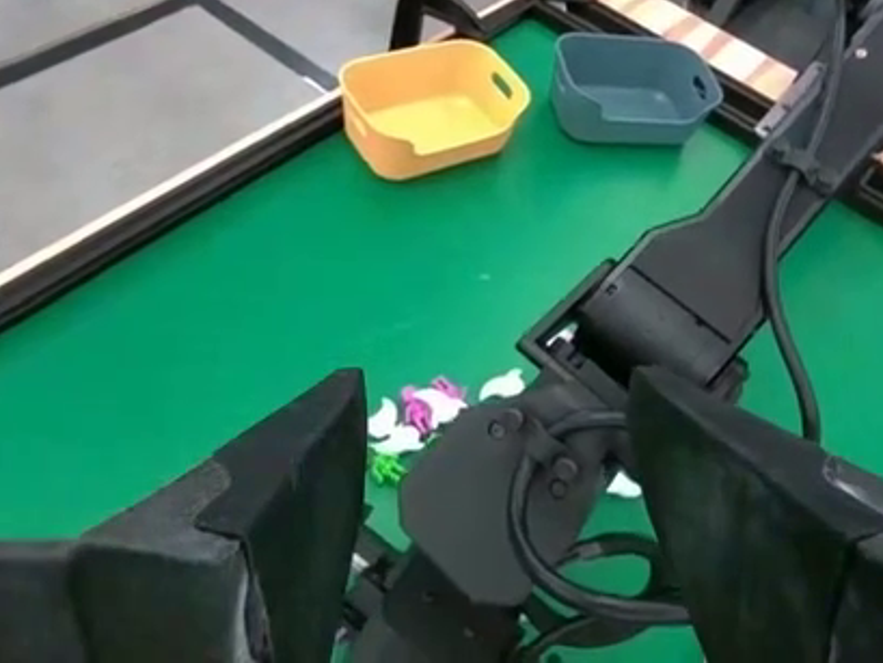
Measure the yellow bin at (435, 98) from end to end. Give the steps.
True span ≈ 16.9 cm
Endpoints: (345, 128), (523, 83)
Span in pixels = √((523 - 345)² + (128 - 83)²) = 184 px
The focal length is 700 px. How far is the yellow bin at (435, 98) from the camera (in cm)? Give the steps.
Depth = focal length · true span / span in pixels = 700 · 16.9 / 184 = 64.3 cm
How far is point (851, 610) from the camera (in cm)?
5.7
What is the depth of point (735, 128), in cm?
73.5
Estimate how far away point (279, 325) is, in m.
0.506
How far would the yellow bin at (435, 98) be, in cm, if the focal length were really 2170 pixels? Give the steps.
Depth = focal length · true span / span in pixels = 2170 · 16.9 / 184 = 199.3 cm
